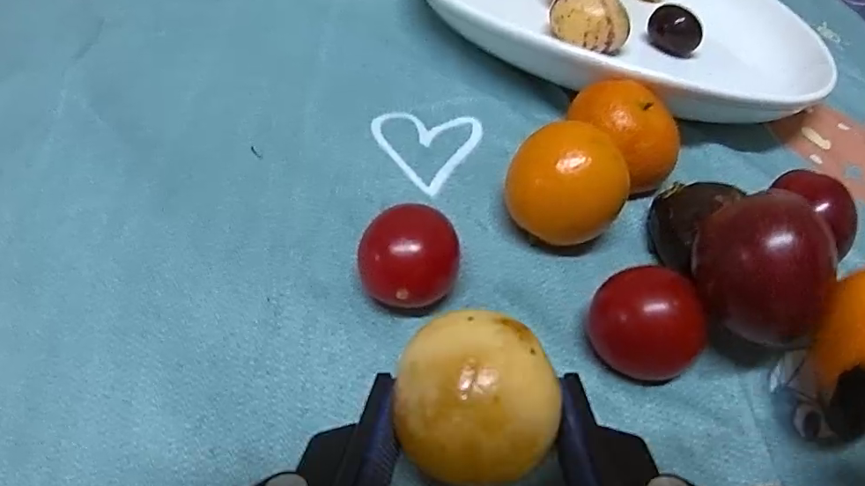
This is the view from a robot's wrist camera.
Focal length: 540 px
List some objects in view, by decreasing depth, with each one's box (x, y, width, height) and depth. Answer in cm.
dark purple fruit: [647, 4, 56, 53]; 26.3 cm
dark purple fruit: [647, 182, 98, 94]; 16.6 cm
red cherry tomato: [357, 203, 103, 106]; 14.0 cm
red cherry tomato: [586, 266, 120, 116]; 13.4 cm
dark purple fruit: [692, 190, 146, 156]; 11.7 cm

